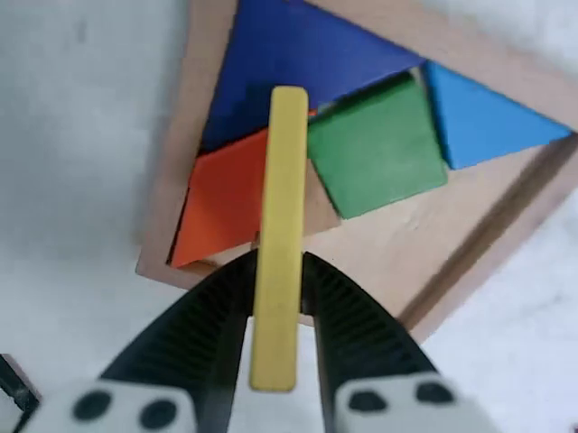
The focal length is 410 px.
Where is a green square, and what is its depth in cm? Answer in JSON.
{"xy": [375, 153], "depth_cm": 11.8}
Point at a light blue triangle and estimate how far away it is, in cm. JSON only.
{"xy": [479, 117], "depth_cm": 11.4}
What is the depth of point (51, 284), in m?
0.161
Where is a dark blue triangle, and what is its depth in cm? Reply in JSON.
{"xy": [298, 63], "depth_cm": 10.6}
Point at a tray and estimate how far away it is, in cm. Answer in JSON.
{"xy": [424, 244], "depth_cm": 14.8}
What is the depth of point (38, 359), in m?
0.189
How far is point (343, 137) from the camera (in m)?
0.116
